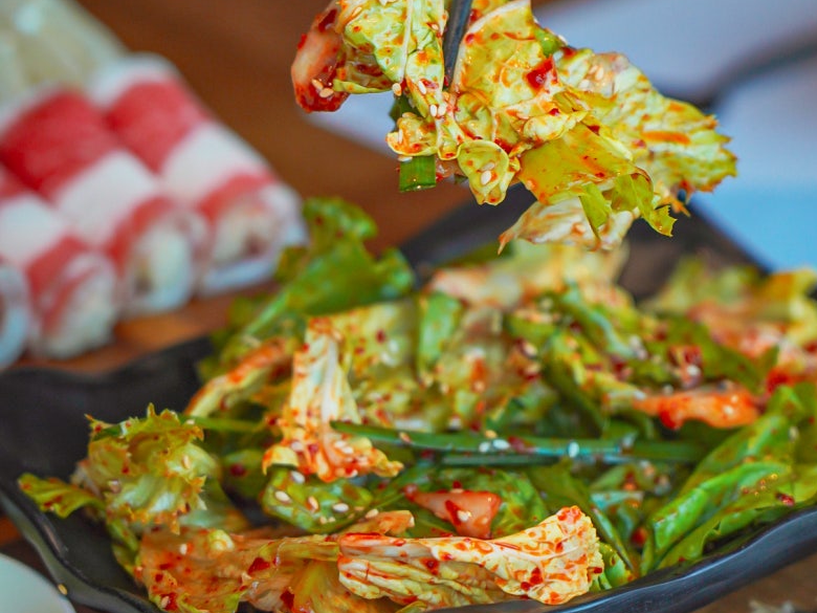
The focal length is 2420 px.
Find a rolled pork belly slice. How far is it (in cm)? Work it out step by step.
Pixel: (202, 168)
Opposite edges: (117, 63), (272, 268)
Apparent size = √((272 − 117)² + (268 − 63)²) = 257 px
True size ≈ 7.4 cm
Distance from the camera = focal length × true size ÷ apparent size = 2420 × 7.4 ÷ 257 = 69.7 cm
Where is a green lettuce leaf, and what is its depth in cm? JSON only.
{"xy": [767, 475], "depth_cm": 53.0}
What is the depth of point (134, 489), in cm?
52.5
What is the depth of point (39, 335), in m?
0.642
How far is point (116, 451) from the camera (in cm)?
52.6
